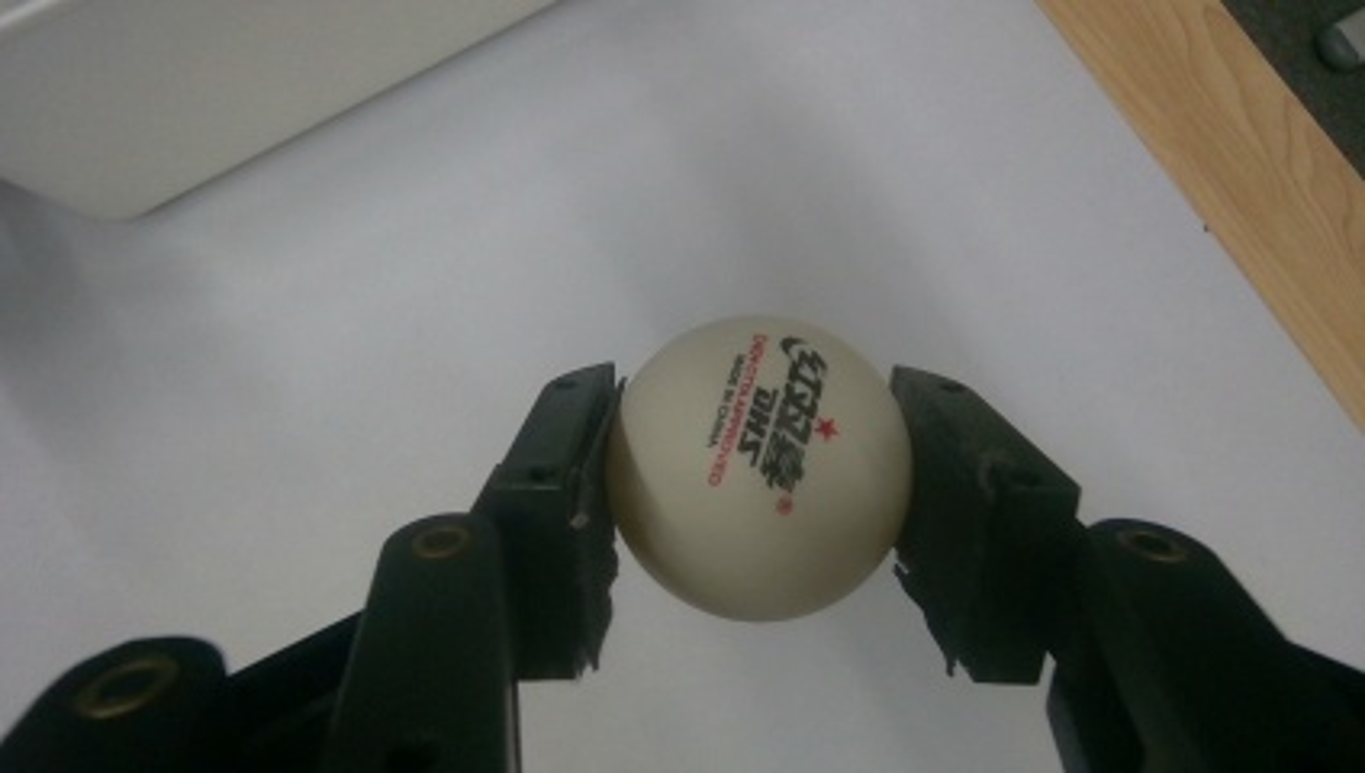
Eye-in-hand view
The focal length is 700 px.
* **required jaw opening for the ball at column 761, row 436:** 3.8 cm
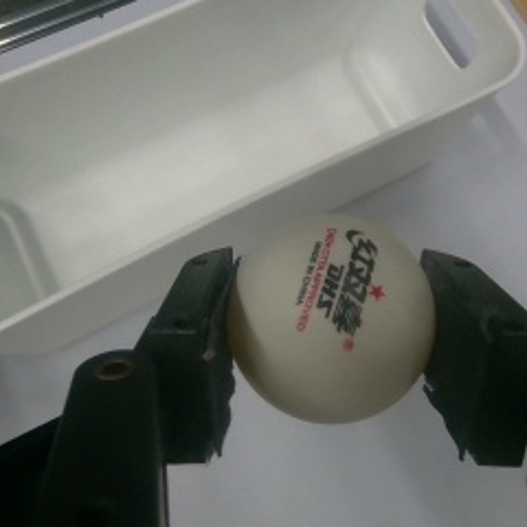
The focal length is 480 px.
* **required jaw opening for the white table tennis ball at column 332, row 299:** 3.8 cm
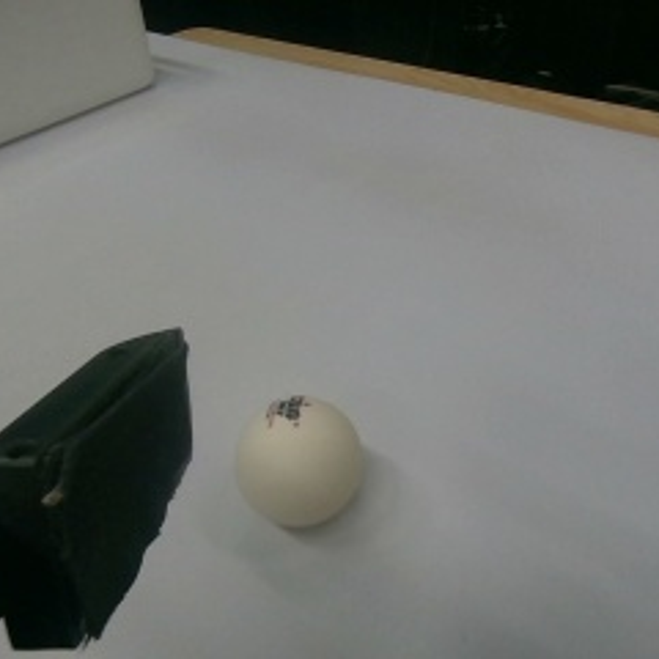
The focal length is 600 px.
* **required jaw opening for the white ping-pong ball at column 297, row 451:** 3.8 cm
